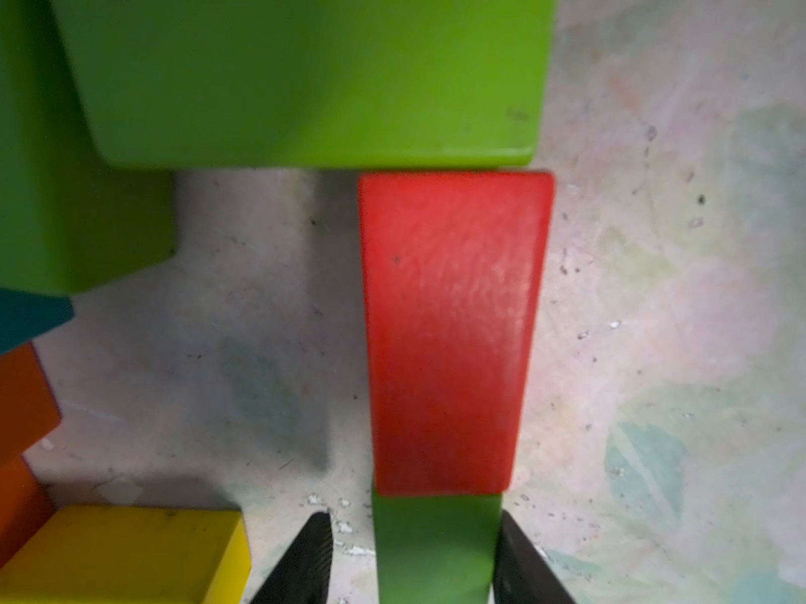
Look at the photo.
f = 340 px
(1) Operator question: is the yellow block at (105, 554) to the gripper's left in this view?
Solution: yes
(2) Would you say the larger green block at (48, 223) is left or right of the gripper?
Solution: left
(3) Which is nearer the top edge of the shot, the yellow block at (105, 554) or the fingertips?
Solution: the fingertips
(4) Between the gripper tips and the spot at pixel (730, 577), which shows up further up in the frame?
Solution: the gripper tips
